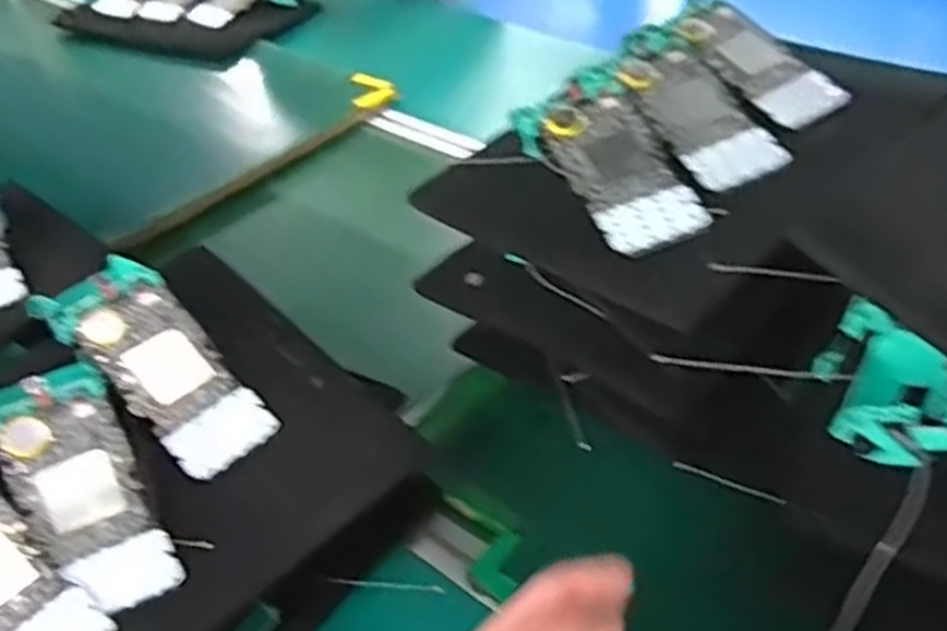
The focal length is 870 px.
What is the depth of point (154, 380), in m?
0.56
